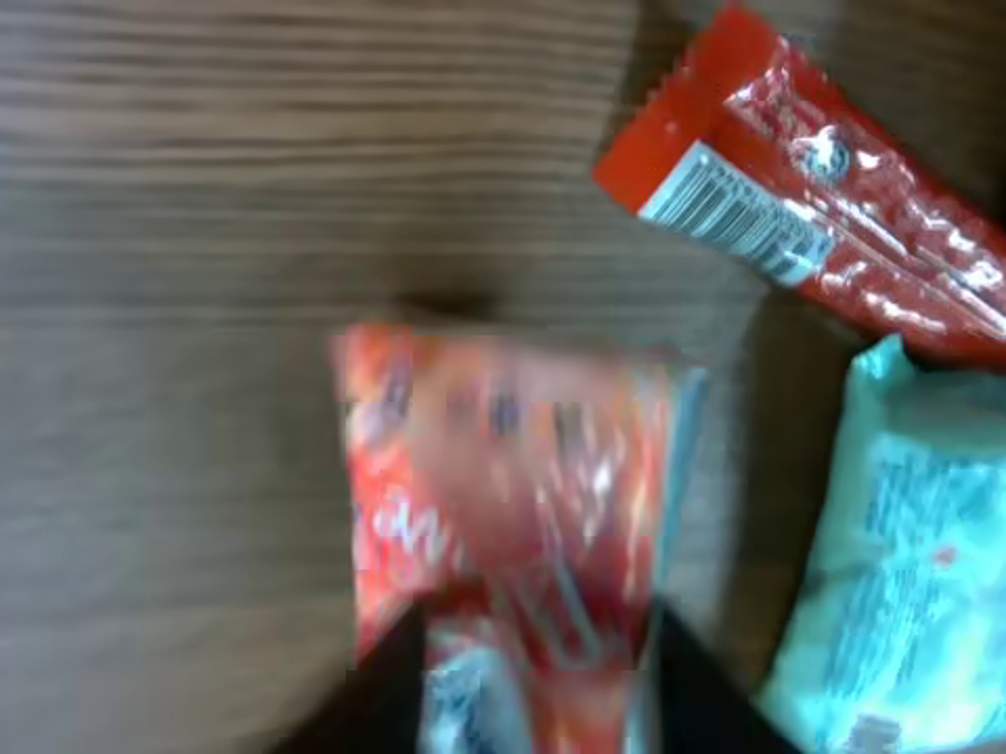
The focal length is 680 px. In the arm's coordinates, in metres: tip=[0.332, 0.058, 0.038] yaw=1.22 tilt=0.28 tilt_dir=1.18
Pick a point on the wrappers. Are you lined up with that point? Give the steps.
Wrappers: pixel (862, 210)
Spot straight below the gripper: (538, 624)
Error right in the image ≈ 0.068 m
Error up in the image ≈ 0.048 m
Image right, in the arm's axes = (cos(yaw), sin(yaw)) = (cos(1.22), sin(1.22)) = (0.344, 0.939)
Image up, in the arm's axes = (-sin(yaw), cos(yaw)) = (-0.939, 0.344)
Move = error right × image right + error up × image up = 0.068 × (0.344, 0.939) + 0.048 × (-0.939, 0.344) = (-0.022, 0.080) m
New position = tip + move = (0.332, 0.058) + (-0.022, 0.080) = (0.310, 0.138) m
Length of the move = √((-0.022)² + 0.080²) = 0.083 m
Lined up (within 0.02 m)? 0.083 ≥ 0.02, so no
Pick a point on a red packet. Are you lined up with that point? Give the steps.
Red packet: pixel (504, 503)
Spot straight below the gripper: (538, 624)
Error right in the image ≈ -0.004 m
Error up in the image ≈ 0.021 m
Image right, in the arm's axes = (cos(yaw), sin(yaw)) = (cos(1.22), sin(1.22)) = (0.344, 0.939)
Image up, in the arm's axes = (-sin(yaw), cos(yaw)) = (-0.939, 0.344)
Move = error right × image right + error up × image up = -0.004 × (0.344, 0.939) + 0.021 × (-0.939, 0.344) = (-0.021, 0.003) m
New position = tip + move = (0.332, 0.058) + (-0.021, 0.003) = (0.311, 0.061) m
Length of the move = √((-0.021)² + 0.003²) = 0.021 m
Lined up (within 0.02 m)? 0.021 ≥ 0.02, so no
